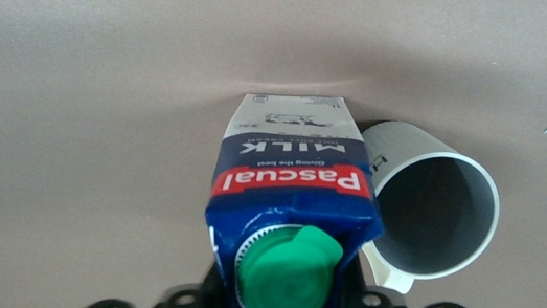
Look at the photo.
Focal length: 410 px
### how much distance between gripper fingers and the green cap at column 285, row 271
That's about 48 millimetres.

